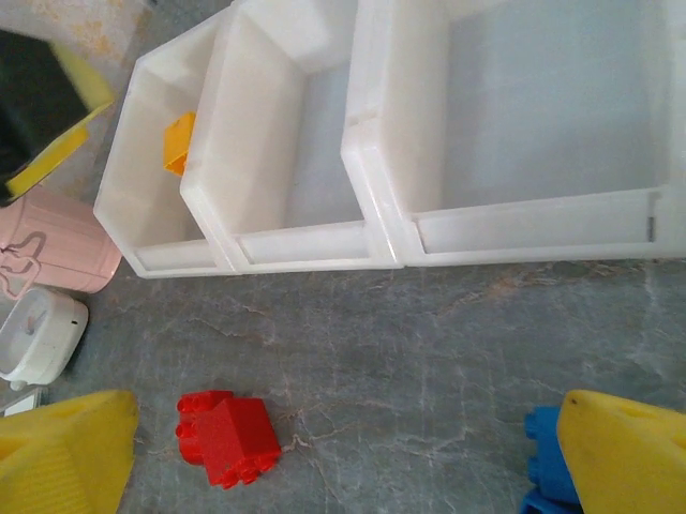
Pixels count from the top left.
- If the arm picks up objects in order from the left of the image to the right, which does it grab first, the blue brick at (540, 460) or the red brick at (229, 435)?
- the red brick
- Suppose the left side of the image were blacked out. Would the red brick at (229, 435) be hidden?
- yes
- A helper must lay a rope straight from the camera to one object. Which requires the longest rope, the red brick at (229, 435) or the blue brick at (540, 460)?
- the red brick
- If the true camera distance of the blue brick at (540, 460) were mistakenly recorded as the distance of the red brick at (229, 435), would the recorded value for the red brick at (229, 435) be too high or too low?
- too low
